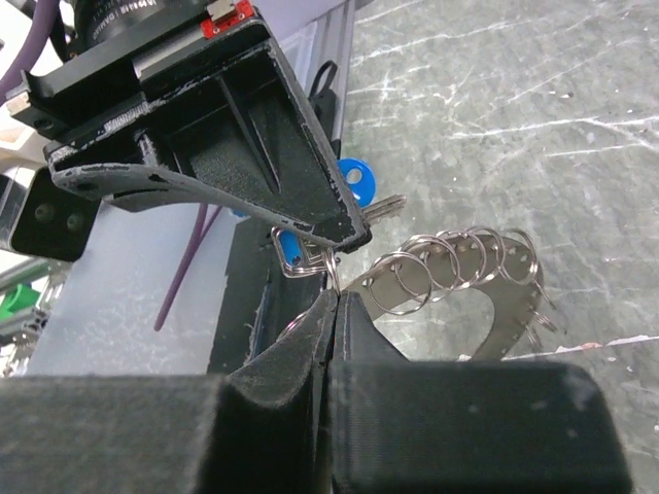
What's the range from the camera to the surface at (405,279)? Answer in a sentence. The estimated depth of the surface at (405,279) from the camera is 6.4 inches.
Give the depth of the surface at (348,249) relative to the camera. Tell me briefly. The surface at (348,249) sits 6.4 inches from the camera.
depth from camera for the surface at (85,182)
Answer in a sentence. By my estimate, the surface at (85,182) is 7.1 inches from the camera.
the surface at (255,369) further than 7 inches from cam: no
